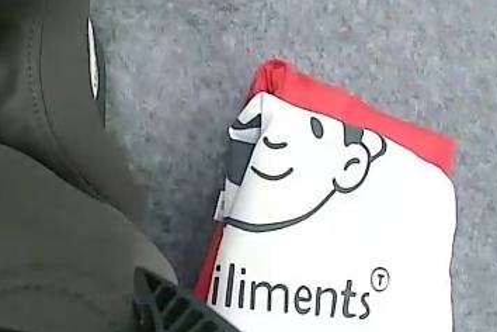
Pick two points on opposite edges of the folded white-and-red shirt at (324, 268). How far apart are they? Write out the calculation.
Real size ≈ 13.3 cm
Endpoints: (200, 274), (450, 263)
Size in pixels = sqrt((450 - 200)^2 + (274 - 263)^2) = 250 px
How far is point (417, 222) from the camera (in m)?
0.321
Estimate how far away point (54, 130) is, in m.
0.225
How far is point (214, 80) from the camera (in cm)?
33.1
